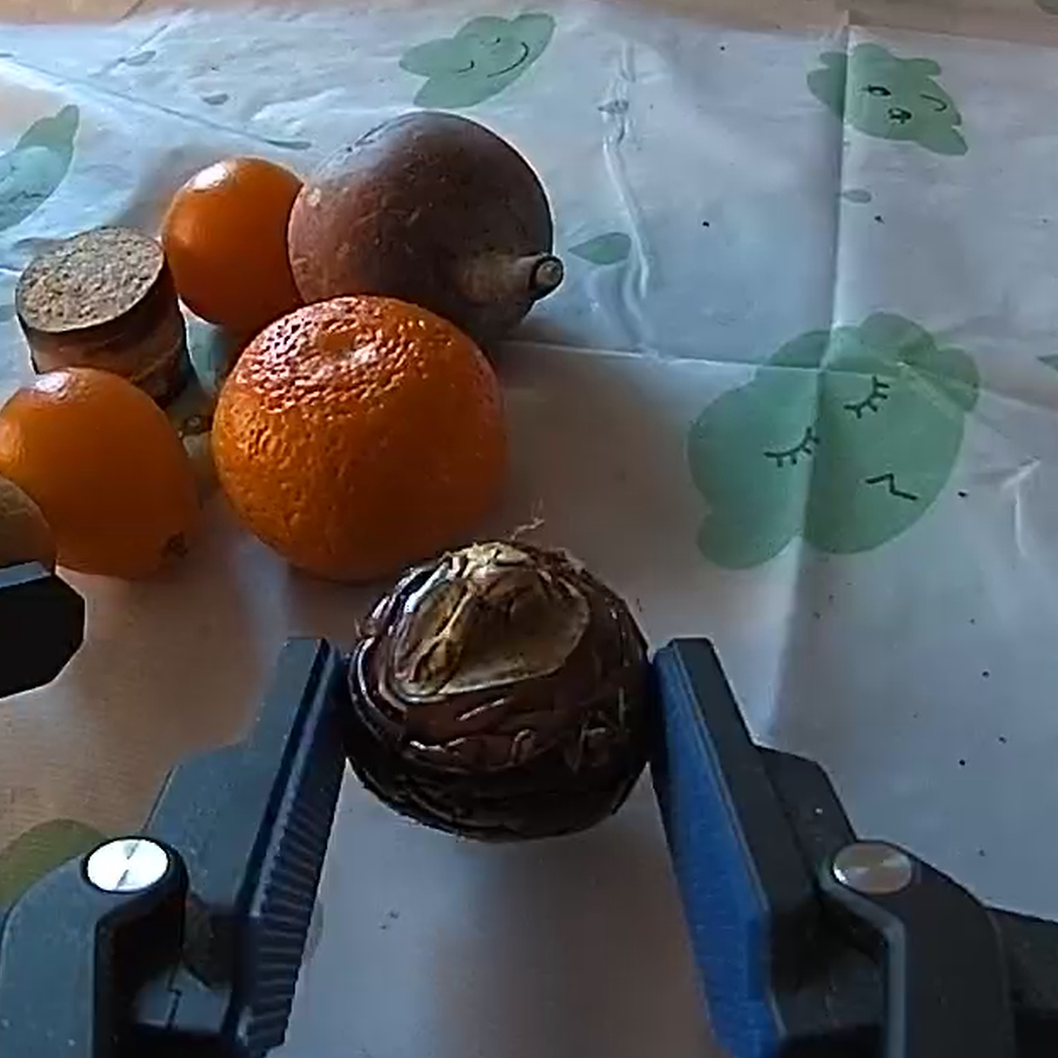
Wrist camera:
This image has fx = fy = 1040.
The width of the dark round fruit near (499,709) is 33 millimetres.
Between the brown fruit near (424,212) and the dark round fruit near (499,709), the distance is 97 millimetres.
